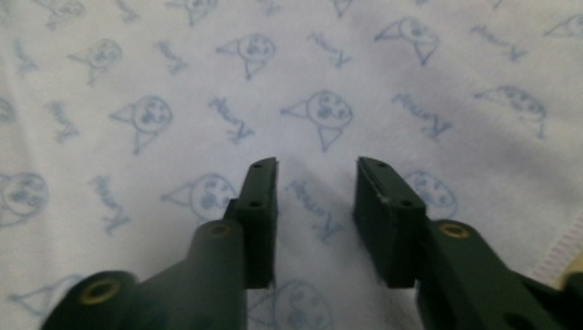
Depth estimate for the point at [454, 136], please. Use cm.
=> Roughly 14.0 cm.
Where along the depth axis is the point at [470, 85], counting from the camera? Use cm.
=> The point at [470, 85] sits about 14.8 cm away.
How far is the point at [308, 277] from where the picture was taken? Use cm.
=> 11.9 cm, roughly.
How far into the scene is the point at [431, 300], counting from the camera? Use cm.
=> About 6.9 cm from the camera.
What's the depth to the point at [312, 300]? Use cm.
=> That's 11.5 cm.
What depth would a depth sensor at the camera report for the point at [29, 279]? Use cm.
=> Approximately 12.4 cm.
